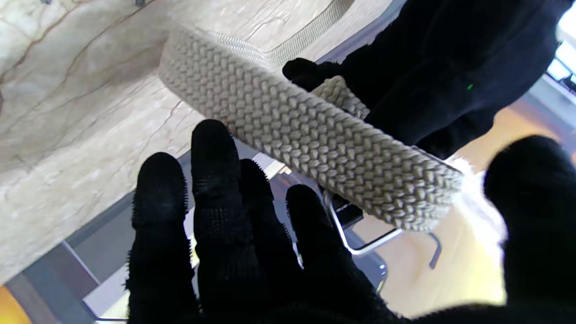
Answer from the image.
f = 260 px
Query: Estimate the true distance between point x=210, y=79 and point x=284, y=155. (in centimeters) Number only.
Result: 4.6
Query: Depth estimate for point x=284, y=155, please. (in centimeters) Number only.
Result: 10.7
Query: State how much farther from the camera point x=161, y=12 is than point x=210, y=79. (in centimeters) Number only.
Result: 8.4
